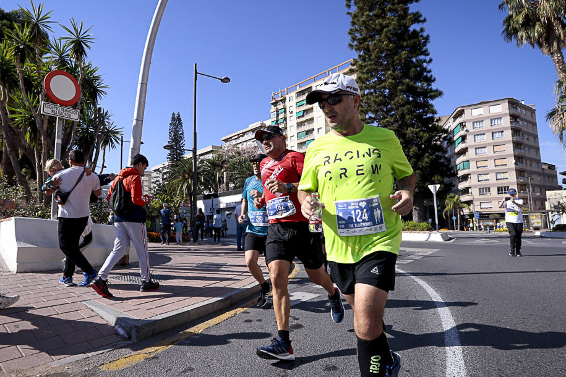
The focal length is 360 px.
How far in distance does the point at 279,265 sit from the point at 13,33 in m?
13.3

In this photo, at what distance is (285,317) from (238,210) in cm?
877

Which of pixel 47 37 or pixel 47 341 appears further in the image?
pixel 47 37

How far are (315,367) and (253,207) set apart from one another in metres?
2.01

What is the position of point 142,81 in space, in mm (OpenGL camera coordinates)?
(-2811, 2128, -6864)

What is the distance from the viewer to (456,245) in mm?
15049

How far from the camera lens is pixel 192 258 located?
369 inches

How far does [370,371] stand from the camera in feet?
6.15

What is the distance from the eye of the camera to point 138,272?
20.8 feet

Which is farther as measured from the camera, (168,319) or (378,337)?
(168,319)

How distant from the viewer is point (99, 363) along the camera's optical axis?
2.62 meters

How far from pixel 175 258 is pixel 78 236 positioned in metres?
4.74

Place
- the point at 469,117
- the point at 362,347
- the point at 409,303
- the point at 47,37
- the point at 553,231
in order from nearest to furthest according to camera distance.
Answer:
the point at 362,347 < the point at 409,303 < the point at 47,37 < the point at 553,231 < the point at 469,117

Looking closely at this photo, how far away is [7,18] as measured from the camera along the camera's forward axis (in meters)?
30.8

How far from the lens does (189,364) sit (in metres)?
2.67

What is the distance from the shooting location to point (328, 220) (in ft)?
7.21

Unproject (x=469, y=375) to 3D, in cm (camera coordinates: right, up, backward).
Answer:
(126, -128, -255)

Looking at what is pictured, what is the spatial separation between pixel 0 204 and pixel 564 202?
81.0 m

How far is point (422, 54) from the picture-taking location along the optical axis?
29768mm

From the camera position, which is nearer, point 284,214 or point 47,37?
point 284,214

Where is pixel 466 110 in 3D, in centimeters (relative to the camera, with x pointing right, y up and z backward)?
(3541, 1514, -7335)

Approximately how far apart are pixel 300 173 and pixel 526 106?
85.2m

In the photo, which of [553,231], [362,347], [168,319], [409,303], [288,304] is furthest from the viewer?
[553,231]
